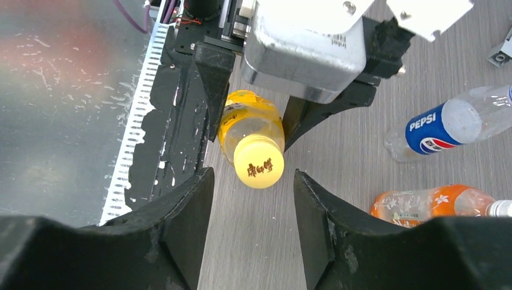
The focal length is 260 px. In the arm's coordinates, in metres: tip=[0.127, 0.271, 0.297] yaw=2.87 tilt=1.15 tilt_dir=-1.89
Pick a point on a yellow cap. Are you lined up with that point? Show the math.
Yellow cap: pixel (258, 160)
Going straight down, the gripper lands at: (251, 176)
Error right in the picture ≈ 0.004 m
Error up in the picture ≈ 0.009 m
Picture right, in the arm's axes = (cos(yaw), sin(yaw)) = (cos(2.87), sin(2.87)) = (-0.963, 0.268)
Picture up, in the arm's axes = (-sin(yaw), cos(yaw)) = (-0.268, -0.963)
Move = error right × picture right + error up × picture up = 0.004 × (-0.963, 0.268) + 0.009 × (-0.268, -0.963) = (-0.006, -0.008) m
New position = tip + move = (0.127, 0.271) + (-0.006, -0.008) = (0.121, 0.263) m
Length of the move = √((-0.006)² + (-0.008)²) = 0.010 m
Lined up (within 0.02 m)? 0.010 < 0.02, so yes
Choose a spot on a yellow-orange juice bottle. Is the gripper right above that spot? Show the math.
Yellow-orange juice bottle: pixel (255, 112)
Going straight down, the gripper lands at: (251, 176)
Error right in the picture ≈ 0.006 m
Error up in the picture ≈ 0.060 m
Picture right, in the arm's axes = (cos(yaw), sin(yaw)) = (cos(2.87), sin(2.87)) = (-0.963, 0.268)
Picture up, in the arm's axes = (-sin(yaw), cos(yaw)) = (-0.268, -0.963)
Move = error right × picture right + error up × picture up = 0.006 × (-0.963, 0.268) + 0.060 × (-0.268, -0.963) = (-0.022, -0.056) m
New position = tip + move = (0.127, 0.271) + (-0.022, -0.056) = (0.105, 0.215) m
Length of the move = √((-0.022)² + (-0.056)²) = 0.060 m
Lined up (within 0.02 m)? 0.060 ≥ 0.02, so no
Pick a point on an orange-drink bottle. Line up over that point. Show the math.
Orange-drink bottle: pixel (404, 208)
Going straight down, the gripper lands at: (251, 176)
Error right in the picture ≈ 0.223 m
Error up in the picture ≈ -0.012 m
Picture right, in the arm's axes = (cos(yaw), sin(yaw)) = (cos(2.87), sin(2.87)) = (-0.963, 0.268)
Picture up, in the arm's axes = (-sin(yaw), cos(yaw)) = (-0.268, -0.963)
Move = error right × picture right + error up × picture up = 0.223 × (-0.963, 0.268) + (-0.012) × (-0.268, -0.963) = (-0.212, 0.071) m
New position = tip + move = (0.127, 0.271) + (-0.212, 0.071) = (-0.085, 0.342) m
Length of the move = √((-0.212)² + 0.071²) = 0.224 m
Already lined up (within 0.02 m)? 0.224 ≥ 0.02, so no
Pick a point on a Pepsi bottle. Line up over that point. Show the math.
Pepsi bottle: pixel (470, 118)
Going straight down, the gripper lands at: (251, 176)
Error right in the picture ≈ 0.261 m
Error up in the picture ≈ 0.087 m
Picture right, in the arm's axes = (cos(yaw), sin(yaw)) = (cos(2.87), sin(2.87)) = (-0.963, 0.268)
Picture up, in the arm's axes = (-sin(yaw), cos(yaw)) = (-0.268, -0.963)
Move = error right × picture right + error up × picture up = 0.261 × (-0.963, 0.268) + 0.087 × (-0.268, -0.963) = (-0.275, -0.014) m
New position = tip + move = (0.127, 0.271) + (-0.275, -0.014) = (-0.148, 0.257) m
Length of the move = √((-0.275)² + (-0.014)²) = 0.275 m
Already lined up (within 0.02 m)? 0.275 ≥ 0.02, so no
